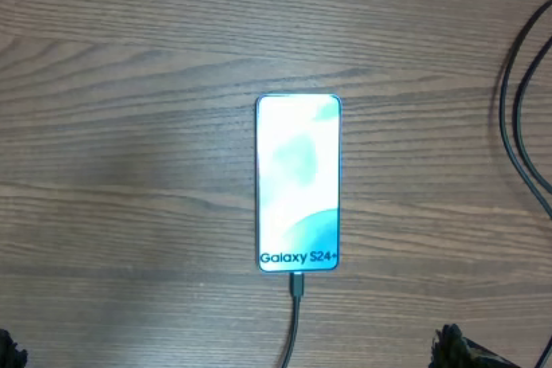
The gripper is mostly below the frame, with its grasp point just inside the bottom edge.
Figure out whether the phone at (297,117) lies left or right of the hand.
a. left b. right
b. right
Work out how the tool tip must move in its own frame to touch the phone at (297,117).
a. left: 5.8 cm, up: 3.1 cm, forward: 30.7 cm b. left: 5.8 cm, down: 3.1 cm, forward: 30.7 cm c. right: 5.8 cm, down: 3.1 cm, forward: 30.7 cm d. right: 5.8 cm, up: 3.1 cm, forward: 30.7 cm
c. right: 5.8 cm, down: 3.1 cm, forward: 30.7 cm
